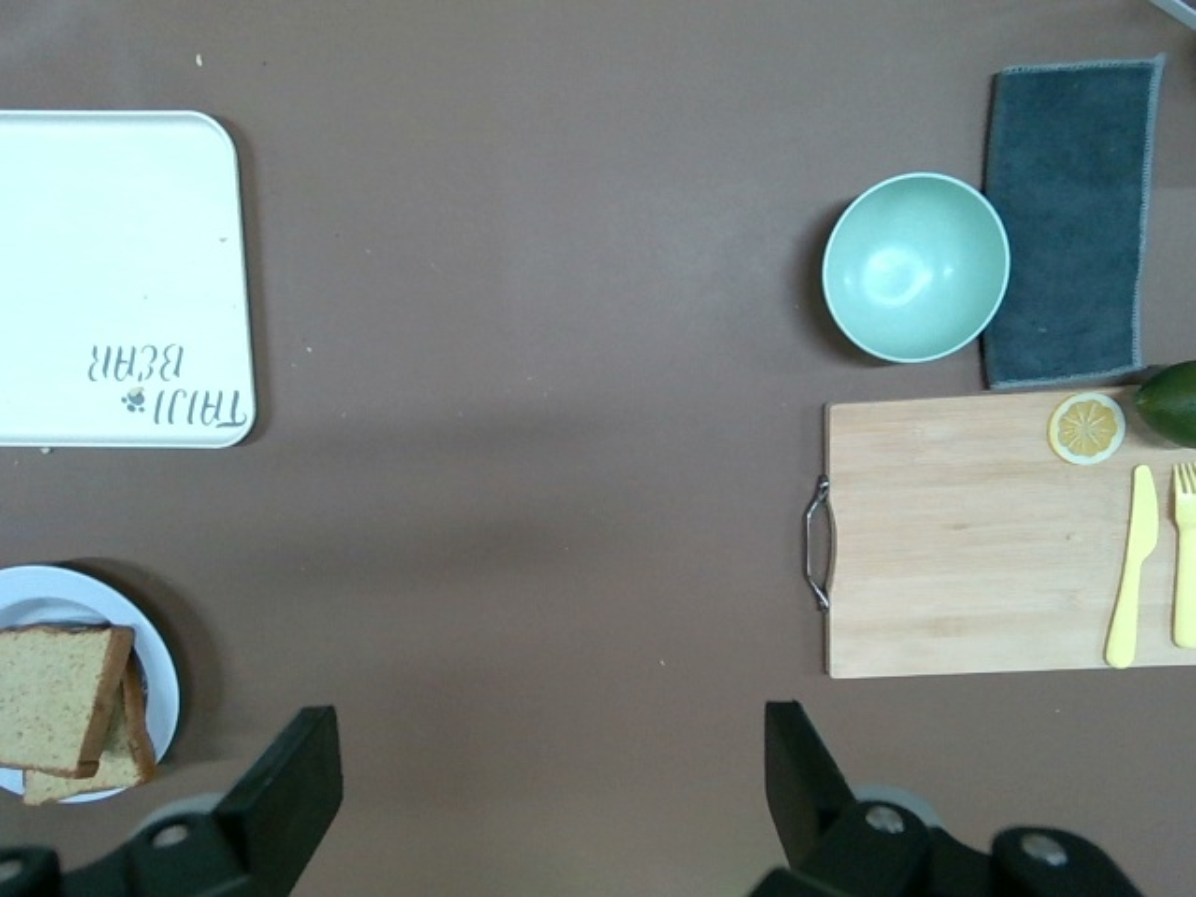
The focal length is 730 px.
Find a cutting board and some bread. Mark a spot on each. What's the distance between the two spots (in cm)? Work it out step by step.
Cutting board: at (978, 546), depth ≈ 58.9 cm
Bread: at (60, 673), depth ≈ 58.6 cm
Difference across the image ≈ 75.8 cm
Depth difference = 58.9 − 58.6 = 0.3 cm
Straight-line distance = √(difference across the image² + depth difference²) = √(75.8² + 0.3²) = 75.8 cm
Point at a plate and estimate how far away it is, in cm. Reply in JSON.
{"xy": [34, 593], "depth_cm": 61.2}
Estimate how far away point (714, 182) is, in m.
0.559
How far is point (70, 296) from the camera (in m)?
0.591
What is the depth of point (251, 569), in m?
0.628
